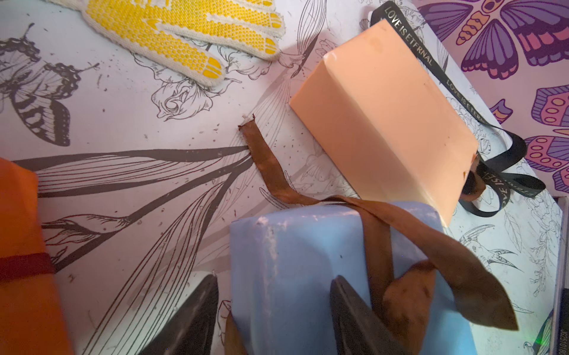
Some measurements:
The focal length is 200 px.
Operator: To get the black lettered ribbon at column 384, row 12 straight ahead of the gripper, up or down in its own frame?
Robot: up
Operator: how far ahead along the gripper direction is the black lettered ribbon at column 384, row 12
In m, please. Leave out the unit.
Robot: 0.344
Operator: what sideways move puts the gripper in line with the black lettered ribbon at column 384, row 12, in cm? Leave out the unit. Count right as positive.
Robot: +18.1
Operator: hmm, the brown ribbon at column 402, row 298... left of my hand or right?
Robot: right
